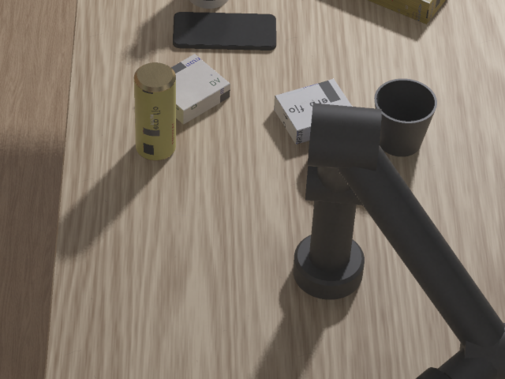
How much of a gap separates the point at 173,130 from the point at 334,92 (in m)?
0.234

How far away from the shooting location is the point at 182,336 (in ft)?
6.573

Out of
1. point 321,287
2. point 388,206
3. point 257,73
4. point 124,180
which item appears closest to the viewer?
point 388,206

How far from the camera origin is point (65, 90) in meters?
3.569

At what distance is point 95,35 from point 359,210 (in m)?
0.476

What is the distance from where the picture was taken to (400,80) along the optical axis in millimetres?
2201

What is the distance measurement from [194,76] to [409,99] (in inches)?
11.45

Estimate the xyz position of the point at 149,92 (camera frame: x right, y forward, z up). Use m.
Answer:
(-0.129, 2.096, 0.121)

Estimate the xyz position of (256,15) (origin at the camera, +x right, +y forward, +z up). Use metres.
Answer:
(0.006, 2.376, 0.247)

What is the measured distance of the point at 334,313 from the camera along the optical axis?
6.675 feet

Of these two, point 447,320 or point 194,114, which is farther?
point 194,114

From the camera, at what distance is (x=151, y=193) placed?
2154 mm

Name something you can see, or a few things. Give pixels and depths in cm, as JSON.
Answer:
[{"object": "can", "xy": [155, 110], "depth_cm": 211.9}, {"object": "cup", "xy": [404, 114], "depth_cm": 223.5}]

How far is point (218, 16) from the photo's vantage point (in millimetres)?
2371

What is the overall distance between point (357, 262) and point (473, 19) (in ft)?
1.708

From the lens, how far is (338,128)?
1.714 m

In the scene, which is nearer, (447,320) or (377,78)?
(447,320)

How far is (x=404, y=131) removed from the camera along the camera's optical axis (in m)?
2.164
